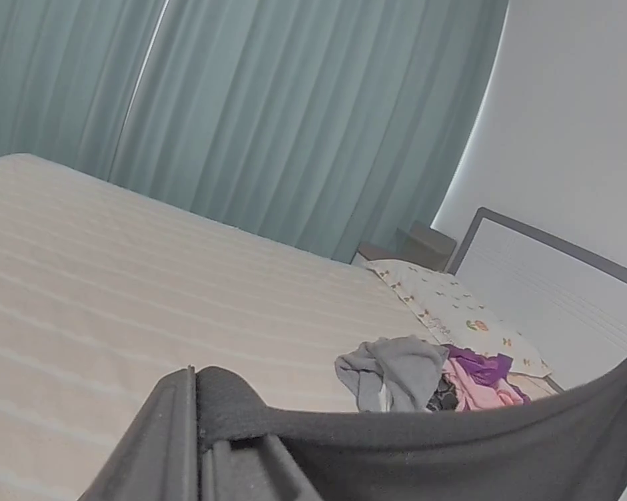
### The surface at (506,260) and the surface at (455,359): which one is nearer to the camera?
1. the surface at (455,359) 2. the surface at (506,260)
1

### The surface at (499,336) and the surface at (256,205): which one is nearer to the camera?
1. the surface at (499,336) 2. the surface at (256,205)
1

### How far does the surface at (506,260) sit from the surface at (30,112)?
1. 0.7 metres 2. 3.8 metres 3. 1.3 metres 4. 2.2 metres
4

### How far does the camera sit from the surface at (335,94)?
1. 2.7 metres 2. 1.6 metres 3. 8.1 metres 4. 4.7 metres
2

### Depth estimate for the surface at (30,112), please.
1. 1.1 metres 2. 1.8 metres 3. 0.7 metres
1

### Tell me the distance from the viewpoint to the surface at (340,163).
1. 3.3 metres 2. 1.7 metres
2

### Could you tell me how far apart the surface at (335,94) and the surface at (256,205) really are?
1. 0.4 metres 2. 0.2 metres 3. 0.7 metres
3

